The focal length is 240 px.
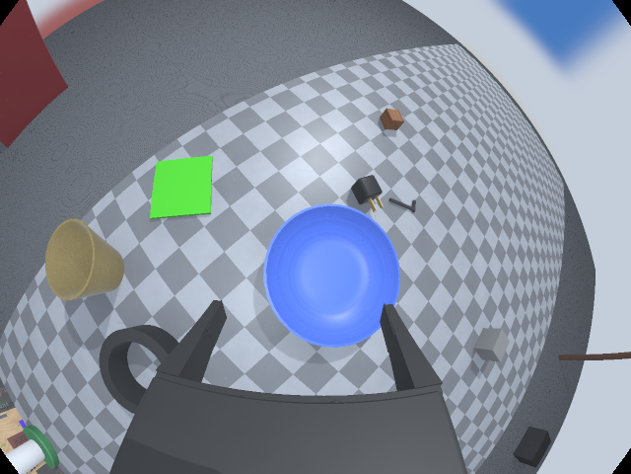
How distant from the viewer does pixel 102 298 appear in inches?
8.28

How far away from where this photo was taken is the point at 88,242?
0.193 meters

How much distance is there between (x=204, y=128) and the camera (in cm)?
30.3

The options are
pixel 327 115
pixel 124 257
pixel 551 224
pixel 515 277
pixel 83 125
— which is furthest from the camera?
pixel 83 125

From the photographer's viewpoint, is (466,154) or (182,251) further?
(466,154)

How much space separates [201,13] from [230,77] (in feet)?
3.712

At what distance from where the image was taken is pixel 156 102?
36.18 inches

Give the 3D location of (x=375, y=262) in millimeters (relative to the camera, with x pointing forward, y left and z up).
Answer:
(305, -79, -33)

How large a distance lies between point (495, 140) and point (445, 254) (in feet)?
1.608

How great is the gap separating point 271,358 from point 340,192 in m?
0.241

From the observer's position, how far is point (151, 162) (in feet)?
0.887

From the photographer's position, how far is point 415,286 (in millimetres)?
326

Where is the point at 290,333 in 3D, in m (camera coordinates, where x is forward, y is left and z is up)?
(0.267, 0.030, -0.116)

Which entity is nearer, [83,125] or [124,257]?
[124,257]

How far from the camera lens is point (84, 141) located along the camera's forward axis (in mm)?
758

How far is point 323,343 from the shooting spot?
0.801 feet

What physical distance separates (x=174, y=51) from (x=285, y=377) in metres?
1.845
